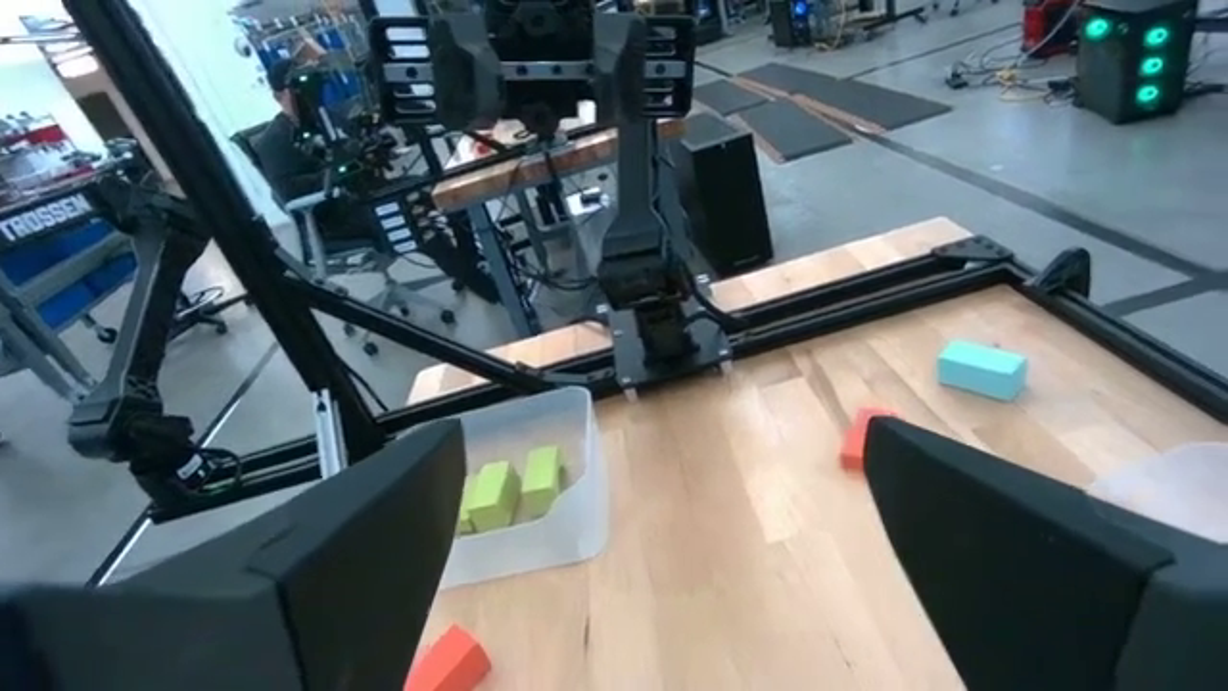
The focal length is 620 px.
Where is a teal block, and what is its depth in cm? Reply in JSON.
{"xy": [983, 371], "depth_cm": 51.2}
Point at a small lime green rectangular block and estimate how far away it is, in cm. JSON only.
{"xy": [495, 482], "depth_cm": 55.4}
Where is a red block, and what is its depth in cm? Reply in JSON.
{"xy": [463, 653], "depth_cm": 41.8}
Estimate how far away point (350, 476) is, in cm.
7.9
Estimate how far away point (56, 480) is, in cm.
276.6
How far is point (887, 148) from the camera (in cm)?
337.2
